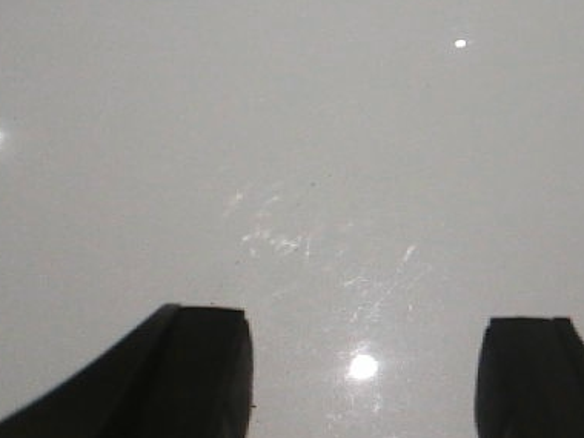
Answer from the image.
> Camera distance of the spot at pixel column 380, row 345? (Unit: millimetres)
389
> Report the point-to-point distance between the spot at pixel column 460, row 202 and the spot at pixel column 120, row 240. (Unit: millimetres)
210
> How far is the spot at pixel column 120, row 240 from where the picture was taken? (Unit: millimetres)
481
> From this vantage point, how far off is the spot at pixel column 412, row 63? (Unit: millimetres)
537
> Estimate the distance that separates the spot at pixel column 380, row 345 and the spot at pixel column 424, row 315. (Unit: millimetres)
29
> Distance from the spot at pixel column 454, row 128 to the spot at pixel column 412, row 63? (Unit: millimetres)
78
